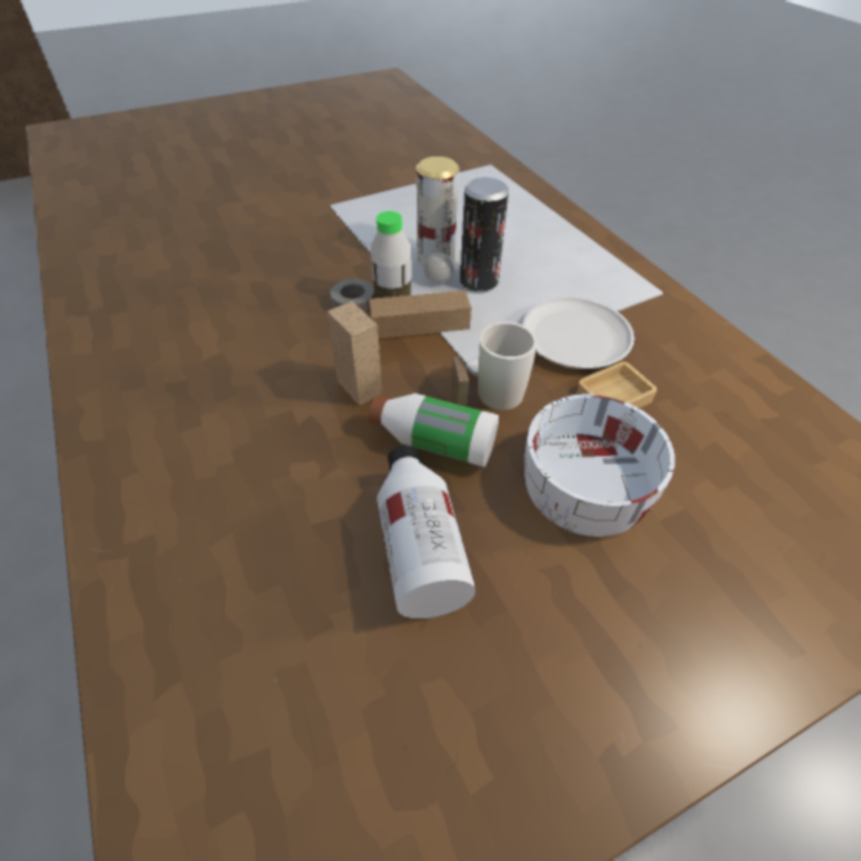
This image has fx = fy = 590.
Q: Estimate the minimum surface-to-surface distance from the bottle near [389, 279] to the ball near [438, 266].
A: Approx. 3.5 cm.
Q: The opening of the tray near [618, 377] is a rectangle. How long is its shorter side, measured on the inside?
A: Approx. 4.6 cm.
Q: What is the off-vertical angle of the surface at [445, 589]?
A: Approx. 0 degrees.
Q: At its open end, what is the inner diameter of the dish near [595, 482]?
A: Approx. 12.3 cm.
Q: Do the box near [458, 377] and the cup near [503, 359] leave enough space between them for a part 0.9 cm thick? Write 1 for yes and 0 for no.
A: 1
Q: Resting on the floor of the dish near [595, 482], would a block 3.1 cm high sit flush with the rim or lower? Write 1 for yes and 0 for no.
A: 1
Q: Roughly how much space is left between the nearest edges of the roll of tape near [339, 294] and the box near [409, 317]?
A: Approx. 1.9 cm.
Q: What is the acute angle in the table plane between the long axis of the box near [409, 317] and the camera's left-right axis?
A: Approx. 10 degrees.
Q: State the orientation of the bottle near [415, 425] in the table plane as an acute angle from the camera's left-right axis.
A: Approx. 20 degrees.
